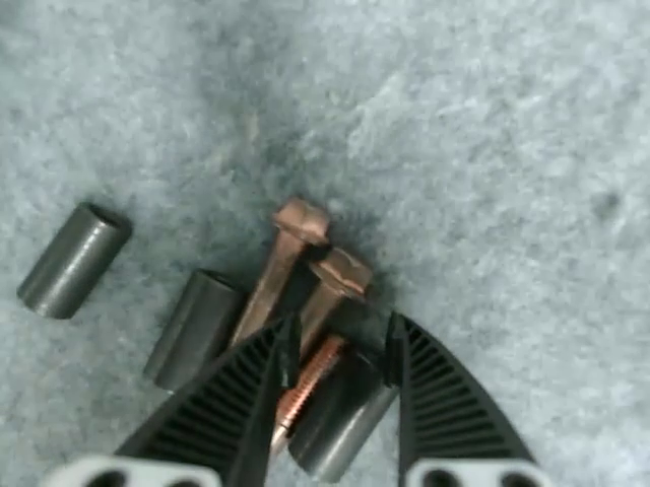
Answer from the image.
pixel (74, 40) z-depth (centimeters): 15.3
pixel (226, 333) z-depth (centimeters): 12.9
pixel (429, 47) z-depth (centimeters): 13.4
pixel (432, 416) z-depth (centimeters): 8.8
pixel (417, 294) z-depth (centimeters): 12.8
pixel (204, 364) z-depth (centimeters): 12.8
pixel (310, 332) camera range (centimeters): 12.4
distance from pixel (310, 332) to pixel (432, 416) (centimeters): 4.5
